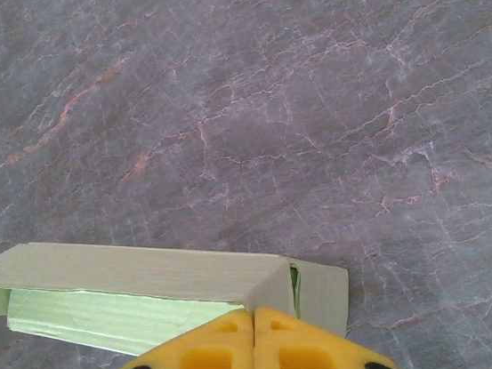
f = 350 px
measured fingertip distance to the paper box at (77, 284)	3 in
